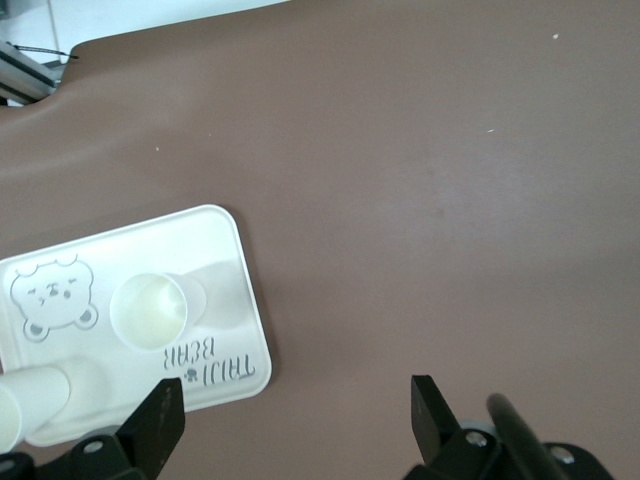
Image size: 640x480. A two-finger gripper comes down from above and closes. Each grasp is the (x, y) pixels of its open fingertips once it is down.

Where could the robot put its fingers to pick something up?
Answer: [[170, 302], [213, 288]]

